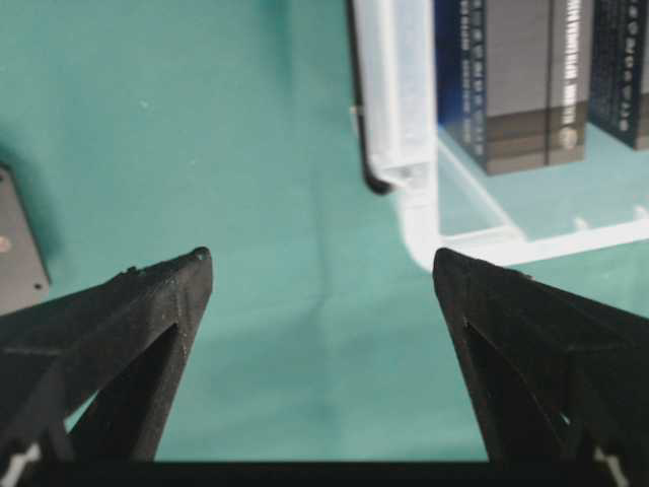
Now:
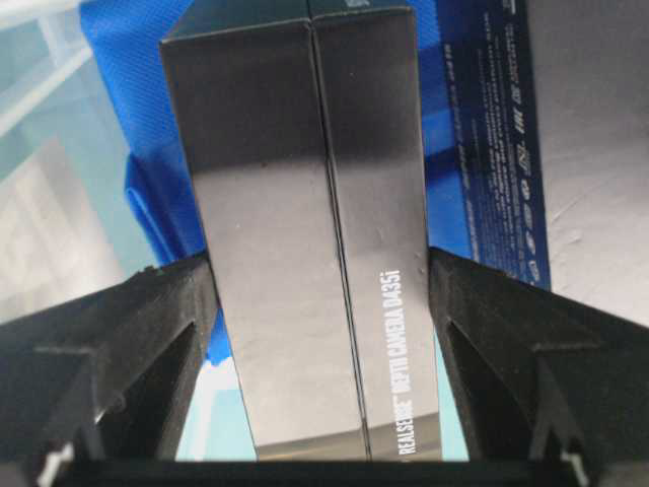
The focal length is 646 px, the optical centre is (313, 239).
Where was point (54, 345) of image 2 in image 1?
on the gripper
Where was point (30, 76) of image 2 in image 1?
out of view
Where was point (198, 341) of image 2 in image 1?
moved
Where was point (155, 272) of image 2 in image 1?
on the gripper
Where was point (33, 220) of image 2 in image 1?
out of view
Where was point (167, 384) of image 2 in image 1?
on the gripper
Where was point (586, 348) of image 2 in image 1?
on the gripper
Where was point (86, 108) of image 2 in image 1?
out of view
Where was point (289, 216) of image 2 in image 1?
out of view
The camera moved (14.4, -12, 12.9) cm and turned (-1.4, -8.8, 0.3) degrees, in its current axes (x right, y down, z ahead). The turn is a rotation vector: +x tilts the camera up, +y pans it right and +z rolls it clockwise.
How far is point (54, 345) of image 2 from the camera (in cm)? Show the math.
Same point in image 1: it moves with the camera, so can't triangulate
Depth ~ 9.8 cm
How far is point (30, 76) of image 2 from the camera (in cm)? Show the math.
Same point in image 1: out of view, so can't triangulate
Depth ~ 17.0 cm
